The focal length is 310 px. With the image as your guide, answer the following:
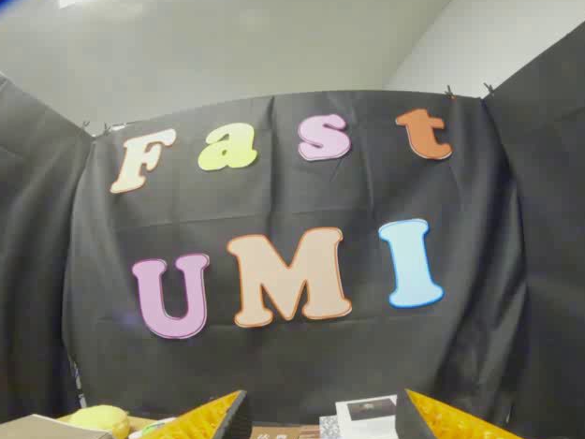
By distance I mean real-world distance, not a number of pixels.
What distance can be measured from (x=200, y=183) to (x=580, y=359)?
54.55 inches

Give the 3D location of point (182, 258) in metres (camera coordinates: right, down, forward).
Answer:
(-0.382, 0.140, 1.004)

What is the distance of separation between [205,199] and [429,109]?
3.124 feet

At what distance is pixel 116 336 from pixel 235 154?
877 millimetres

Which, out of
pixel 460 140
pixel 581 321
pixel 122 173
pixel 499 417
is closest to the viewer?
pixel 581 321

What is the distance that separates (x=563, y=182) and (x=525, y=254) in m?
0.298

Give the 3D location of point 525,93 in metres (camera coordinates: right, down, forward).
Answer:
(0.755, -0.562, 0.746)

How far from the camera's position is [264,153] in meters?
1.125

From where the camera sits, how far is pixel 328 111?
1171mm

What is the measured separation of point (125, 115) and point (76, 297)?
1021 mm

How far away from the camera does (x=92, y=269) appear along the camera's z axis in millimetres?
991

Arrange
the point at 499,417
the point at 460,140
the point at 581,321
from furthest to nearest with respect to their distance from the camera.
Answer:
the point at 460,140 → the point at 499,417 → the point at 581,321

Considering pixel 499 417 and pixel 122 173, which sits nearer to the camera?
pixel 499 417

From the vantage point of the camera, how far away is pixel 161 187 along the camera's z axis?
112.4cm

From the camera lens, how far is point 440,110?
108.6cm

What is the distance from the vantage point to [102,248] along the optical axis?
1.031 metres

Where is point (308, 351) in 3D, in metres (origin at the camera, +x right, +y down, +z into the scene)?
(0.042, 0.456, 0.850)

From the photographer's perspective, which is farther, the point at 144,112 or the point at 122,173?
the point at 144,112

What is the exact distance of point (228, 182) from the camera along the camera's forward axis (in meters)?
1.098

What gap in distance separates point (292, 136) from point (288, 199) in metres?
0.307

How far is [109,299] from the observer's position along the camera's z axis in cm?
95.3

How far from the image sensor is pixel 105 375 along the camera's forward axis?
835 millimetres

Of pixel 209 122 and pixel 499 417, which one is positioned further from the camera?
pixel 209 122
